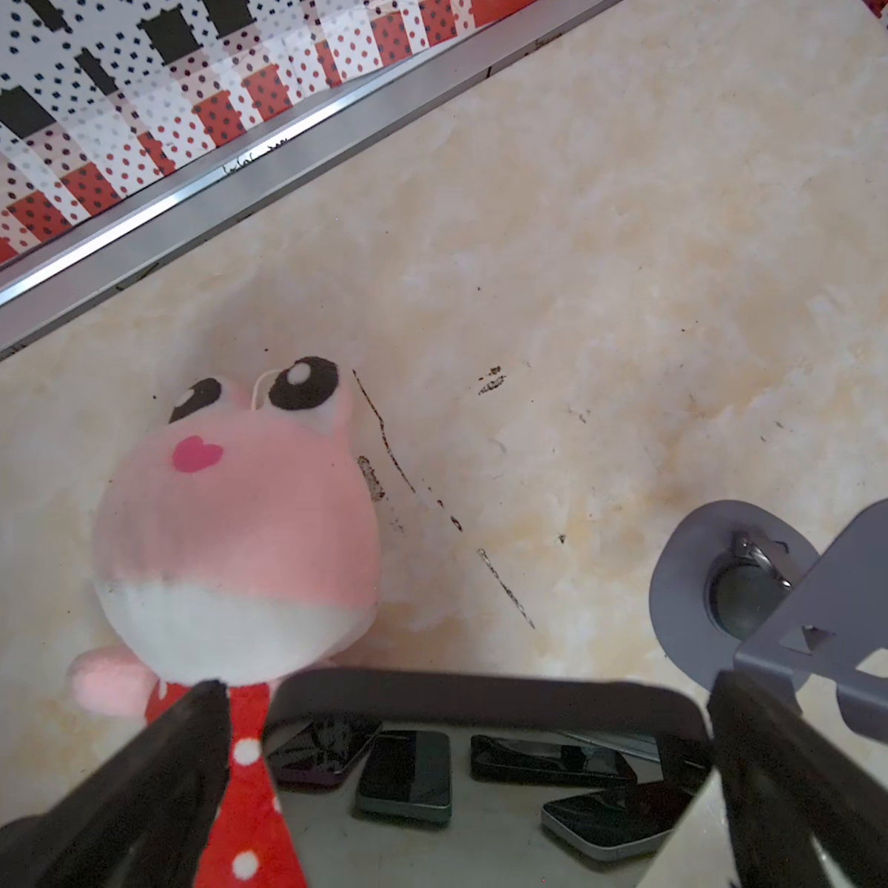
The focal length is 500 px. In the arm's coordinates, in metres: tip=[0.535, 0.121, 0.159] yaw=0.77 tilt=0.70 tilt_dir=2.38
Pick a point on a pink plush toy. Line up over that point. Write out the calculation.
Pink plush toy: pixel (237, 553)
Spot straight below the gripper: (466, 716)
Error right in the image ≈ -0.070 m
Error up in the image ≈ 0.029 m
Image right, in the arm's axes = (cos(yaw), sin(yaw)) = (cos(0.77), sin(0.77)) = (0.718, 0.696)
Image up, in the arm's axes = (-sin(yaw), cos(yaw)) = (-0.696, 0.718)
Move = error right × image right + error up × image up = -0.070 × (0.718, 0.696) + 0.029 × (-0.696, 0.718) = (-0.070, -0.028) m
Target = tip + move = (0.535, 0.121) + (-0.070, -0.028) = (0.465, 0.093) m
Distance to move = √((-0.070)² + (-0.028)²) = 0.075 m
Already lined up (within 0.02 m)? 0.075 ≥ 0.02, so no
